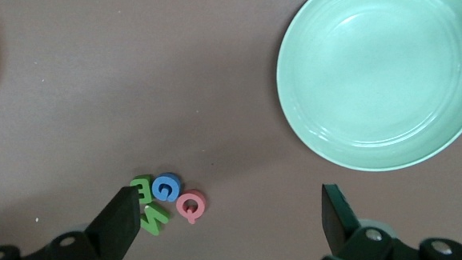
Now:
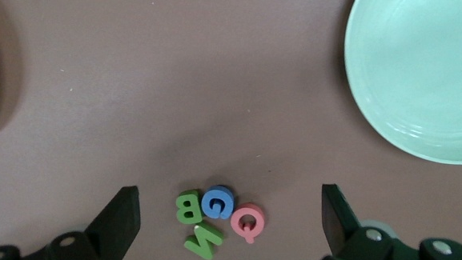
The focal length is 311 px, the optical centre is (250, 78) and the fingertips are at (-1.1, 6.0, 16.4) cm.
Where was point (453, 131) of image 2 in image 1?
[367, 142]
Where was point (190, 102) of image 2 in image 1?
[147, 99]
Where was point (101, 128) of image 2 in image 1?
[68, 116]
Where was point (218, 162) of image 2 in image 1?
[168, 153]
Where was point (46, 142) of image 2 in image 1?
[18, 124]
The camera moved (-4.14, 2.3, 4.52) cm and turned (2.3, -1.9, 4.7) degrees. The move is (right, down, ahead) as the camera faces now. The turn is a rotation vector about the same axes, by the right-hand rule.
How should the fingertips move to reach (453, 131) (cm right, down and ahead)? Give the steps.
Same point in image 1: (367, 142)
Lens distortion: small
With the camera's turn undone = (367, 142) rotated by (-2.3, 1.9, -4.7) degrees = (385, 146)
Shift in x = 385 - 453 = -68 px
Pixels from centre = 385 - 250 = 135 px
Depth = (focal length × move right - pixels from centre × move ahead) / shift = (311 × (-4.14) - 135 × 4.52) / (-68) = (-1287.54 - 610.2) / (-68) = -1897.74 / (-68) = 27.9 cm
Right of the camera ≈ 18.4 cm
Down from the camera ≈ 4.9 cm
From the fingertips = (right, down, depth) - fingertips = (18.4, 4.9, 27.9) - (-1.1, 6.0, 16.4) = (19.5, -1.1, 11.5) cm
Between the fingers? no
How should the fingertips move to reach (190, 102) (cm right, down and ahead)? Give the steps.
Same point in image 1: (147, 99)
Lens distortion: small
With the camera's turn undone = (147, 99) rotated by (-2.3, 1.9, -4.7) degrees = (160, 119)
Shift in x = 160 - 190 = -30 px
Pixels from centre = 160 - 250 = -90 px
Depth = (focal length × move right - pixels from centre × move ahead) / shift = (311 × (-4.14) - (-90) × 4.52) / (-30) = (-1287.54 - (-406.8)) / (-30) = -880.74 / (-30) = 29.4 cm
Right of the camera = (x - centre x) × depth / focal length = (190 - 250) × 29.4 / 311 = -5.7 cm
Down from the camera = (y - centre y) × depth / focal length = (102 - 78) × 29.4 / 311 = 2.3 cm
From the fingertips = (right, down, depth) - fingertips = (-5.7, 2.3, 29.4) - (-1.1, 6.0, 16.4) = (-4.6, -3.7, 13.0) cm
Between the fingers? no
